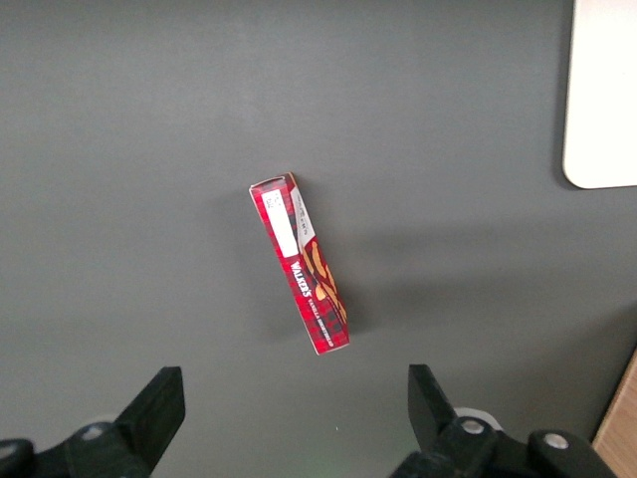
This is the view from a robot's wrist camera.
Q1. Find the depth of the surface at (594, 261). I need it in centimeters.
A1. Depth: 52.5 centimeters.

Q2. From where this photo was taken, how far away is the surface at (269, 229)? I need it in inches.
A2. 16.6 inches from the camera.

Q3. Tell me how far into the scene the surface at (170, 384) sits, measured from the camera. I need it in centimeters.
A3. Approximately 13.6 centimeters.

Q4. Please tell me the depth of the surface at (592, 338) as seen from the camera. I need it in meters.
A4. Approximately 0.553 meters.

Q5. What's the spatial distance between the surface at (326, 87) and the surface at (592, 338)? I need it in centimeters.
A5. Around 51.3 centimeters, point to point.

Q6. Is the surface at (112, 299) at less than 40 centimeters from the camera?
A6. no

